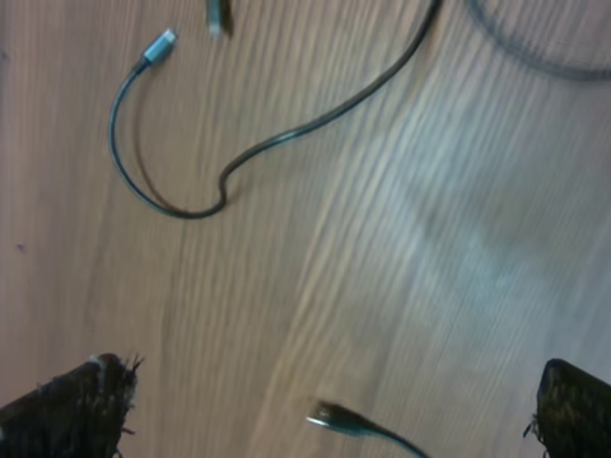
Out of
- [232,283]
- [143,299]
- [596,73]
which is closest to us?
[596,73]

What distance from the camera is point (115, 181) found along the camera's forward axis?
38.9cm

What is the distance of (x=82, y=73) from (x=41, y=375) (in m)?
0.341

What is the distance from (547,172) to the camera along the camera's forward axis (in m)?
0.227

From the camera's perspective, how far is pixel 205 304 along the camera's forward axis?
36.3cm

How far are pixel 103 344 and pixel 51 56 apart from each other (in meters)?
0.281

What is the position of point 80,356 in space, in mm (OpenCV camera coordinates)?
(-236, 135, 455)

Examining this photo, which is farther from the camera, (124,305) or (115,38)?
(124,305)

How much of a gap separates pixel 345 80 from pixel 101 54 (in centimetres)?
23.2

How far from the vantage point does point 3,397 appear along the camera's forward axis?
1.770 feet

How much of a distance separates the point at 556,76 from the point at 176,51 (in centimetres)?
27.5

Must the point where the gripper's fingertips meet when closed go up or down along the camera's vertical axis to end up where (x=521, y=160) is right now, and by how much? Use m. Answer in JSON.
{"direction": "up", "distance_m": 0.075}

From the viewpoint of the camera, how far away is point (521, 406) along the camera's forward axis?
0.832 feet

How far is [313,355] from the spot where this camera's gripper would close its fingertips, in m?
0.233

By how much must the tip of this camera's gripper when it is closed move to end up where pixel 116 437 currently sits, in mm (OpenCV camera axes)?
(-50, 13, 2)

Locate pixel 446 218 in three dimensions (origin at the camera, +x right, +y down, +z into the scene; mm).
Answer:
(90, -7, 258)

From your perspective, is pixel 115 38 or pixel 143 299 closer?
pixel 115 38

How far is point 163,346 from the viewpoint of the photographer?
394 mm

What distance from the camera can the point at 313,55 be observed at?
0.282m

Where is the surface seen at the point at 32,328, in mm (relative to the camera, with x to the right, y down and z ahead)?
(-305, 112, 487)

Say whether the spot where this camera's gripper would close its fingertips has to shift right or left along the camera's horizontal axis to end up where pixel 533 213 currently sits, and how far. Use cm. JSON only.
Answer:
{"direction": "right", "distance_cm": 12.8}

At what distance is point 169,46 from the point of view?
33.5cm

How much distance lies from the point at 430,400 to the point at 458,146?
17.4cm

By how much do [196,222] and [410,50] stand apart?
0.699 feet

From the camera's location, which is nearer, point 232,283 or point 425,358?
point 425,358

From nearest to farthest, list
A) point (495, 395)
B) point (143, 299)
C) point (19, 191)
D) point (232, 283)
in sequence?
1. point (495, 395)
2. point (232, 283)
3. point (143, 299)
4. point (19, 191)

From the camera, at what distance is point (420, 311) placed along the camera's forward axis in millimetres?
275
